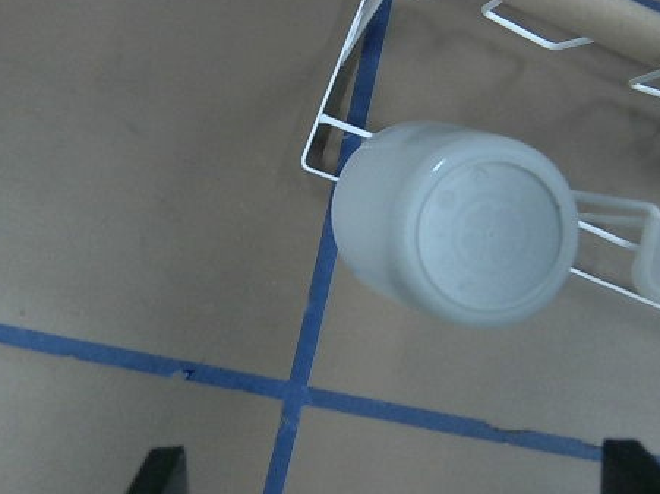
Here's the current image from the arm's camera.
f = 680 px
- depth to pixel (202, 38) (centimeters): 34
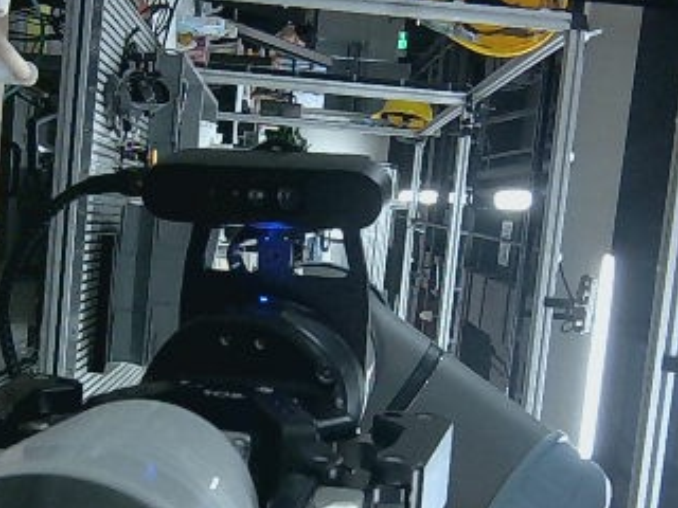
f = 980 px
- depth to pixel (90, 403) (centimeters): 27
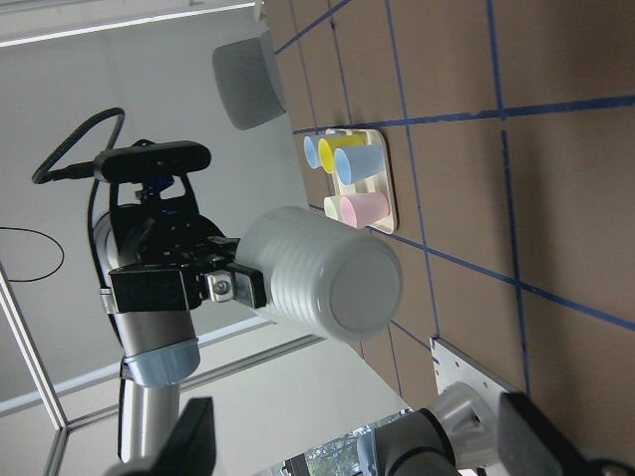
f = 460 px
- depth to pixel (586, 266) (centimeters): 53
